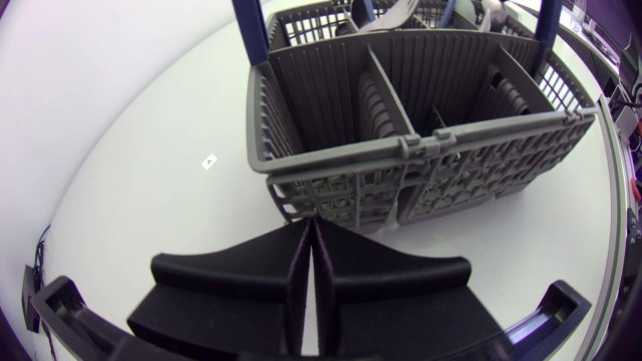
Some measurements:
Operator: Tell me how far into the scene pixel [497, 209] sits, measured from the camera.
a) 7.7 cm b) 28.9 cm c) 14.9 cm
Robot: c)
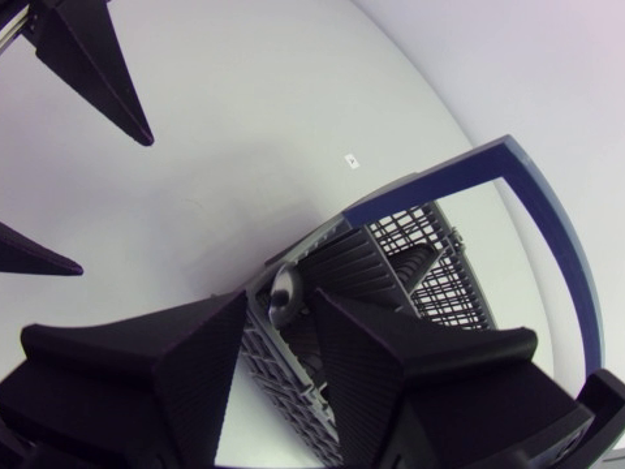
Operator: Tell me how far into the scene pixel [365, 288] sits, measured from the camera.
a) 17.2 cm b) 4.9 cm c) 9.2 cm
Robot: a)
